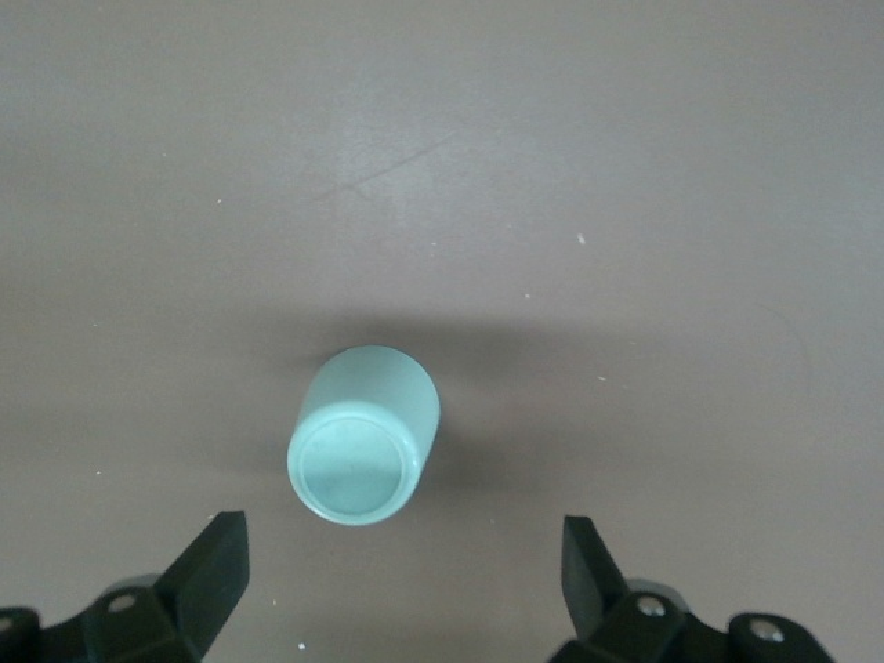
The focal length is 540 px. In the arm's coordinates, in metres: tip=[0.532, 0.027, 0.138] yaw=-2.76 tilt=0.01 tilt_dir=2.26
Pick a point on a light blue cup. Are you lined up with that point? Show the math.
Light blue cup: at (366, 427)
Spot straight below the gripper: (417, 456)
Error right in the picture ≈ -0.020 m
Error up in the picture ≈ 0.014 m
Picture right, in the arm's axes = (cos(yaw), sin(yaw)) = (cos(-2.76), sin(-2.76)) = (-0.928, -0.372)
Picture up, in the arm's axes = (-sin(yaw), cos(yaw)) = (0.372, -0.928)
Move = error right * picture right + error up * picture up = -0.020 * (-0.928, -0.372) + 0.014 * (0.372, -0.928) = (0.024, -0.006) m
Target = tip + move = (0.532, 0.027) + (0.024, -0.006) = (0.556, 0.021) m
Length of the move = sqrt(0.024^2 + (-0.006)^2) = 0.025 m
Lined up (within 0.02 m)? 0.025 >= 0.02, so no
